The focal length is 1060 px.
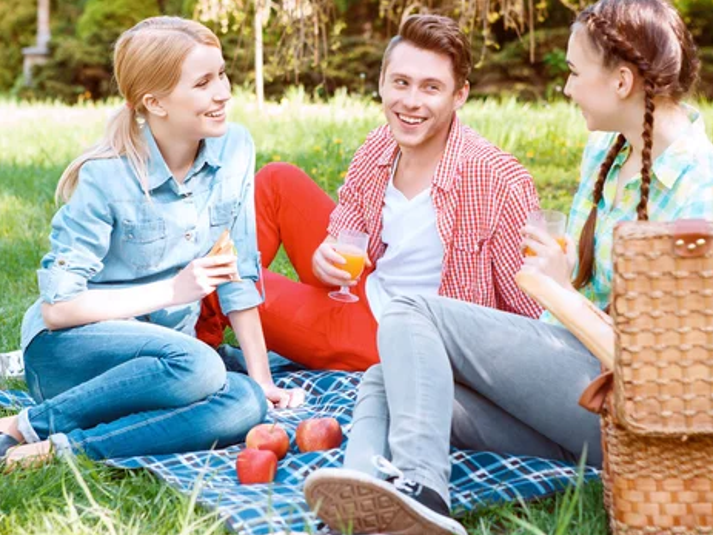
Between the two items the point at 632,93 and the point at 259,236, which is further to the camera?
the point at 259,236

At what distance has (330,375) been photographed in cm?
330

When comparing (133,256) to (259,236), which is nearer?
(133,256)

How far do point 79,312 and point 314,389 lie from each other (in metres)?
0.83

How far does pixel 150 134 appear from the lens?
291cm

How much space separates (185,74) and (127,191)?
1.14 feet

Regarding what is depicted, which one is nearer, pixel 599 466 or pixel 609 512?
pixel 609 512

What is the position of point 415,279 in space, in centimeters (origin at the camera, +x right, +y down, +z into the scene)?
(17, 4, 314)

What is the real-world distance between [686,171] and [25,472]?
1631 mm

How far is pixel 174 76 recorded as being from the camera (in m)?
2.81

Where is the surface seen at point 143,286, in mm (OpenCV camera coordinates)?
(-557, 48, 2789)

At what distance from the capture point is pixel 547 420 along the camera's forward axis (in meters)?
2.38

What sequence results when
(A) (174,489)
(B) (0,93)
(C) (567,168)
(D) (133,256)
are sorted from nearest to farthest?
(A) (174,489), (D) (133,256), (C) (567,168), (B) (0,93)

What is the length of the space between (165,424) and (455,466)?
28.8 inches

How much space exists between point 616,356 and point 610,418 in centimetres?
16

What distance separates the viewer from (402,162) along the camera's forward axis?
321cm

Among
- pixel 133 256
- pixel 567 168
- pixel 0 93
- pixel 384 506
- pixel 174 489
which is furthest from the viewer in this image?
pixel 0 93

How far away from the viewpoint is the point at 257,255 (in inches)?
125

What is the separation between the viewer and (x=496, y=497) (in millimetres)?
2394

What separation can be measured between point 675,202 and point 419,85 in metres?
0.96

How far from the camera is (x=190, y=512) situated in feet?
6.88

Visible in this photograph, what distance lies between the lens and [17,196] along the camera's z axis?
18.6ft

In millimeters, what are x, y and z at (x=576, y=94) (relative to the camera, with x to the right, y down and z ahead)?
(505, -396, 2437)
